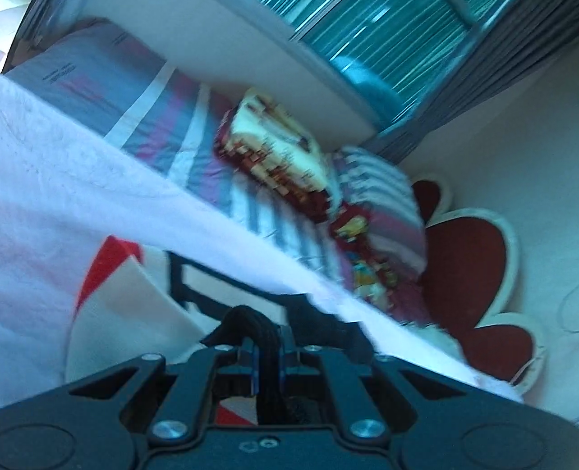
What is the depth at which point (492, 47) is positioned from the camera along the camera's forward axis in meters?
1.373

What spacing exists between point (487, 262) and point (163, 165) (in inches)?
57.10

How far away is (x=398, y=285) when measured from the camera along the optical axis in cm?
145.9

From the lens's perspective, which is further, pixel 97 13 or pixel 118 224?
pixel 97 13

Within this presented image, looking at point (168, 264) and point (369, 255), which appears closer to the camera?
point (168, 264)

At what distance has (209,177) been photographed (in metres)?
0.922

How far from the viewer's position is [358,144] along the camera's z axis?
180.4cm

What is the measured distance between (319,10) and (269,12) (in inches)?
10.00

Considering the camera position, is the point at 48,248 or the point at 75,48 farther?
the point at 75,48

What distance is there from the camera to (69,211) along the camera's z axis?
0.608 ft

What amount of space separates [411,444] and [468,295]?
1.612 m

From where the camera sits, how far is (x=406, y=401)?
68 millimetres

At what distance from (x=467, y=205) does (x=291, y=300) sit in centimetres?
174.7

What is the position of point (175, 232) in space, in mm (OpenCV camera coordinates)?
(-89, -2, 251)

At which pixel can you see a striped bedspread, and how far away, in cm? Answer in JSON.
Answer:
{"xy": [170, 96], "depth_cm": 108.5}

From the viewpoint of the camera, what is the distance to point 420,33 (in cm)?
164.3

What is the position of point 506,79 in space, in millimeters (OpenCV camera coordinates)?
(1315, -952, 1535)

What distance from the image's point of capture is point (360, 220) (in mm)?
1338
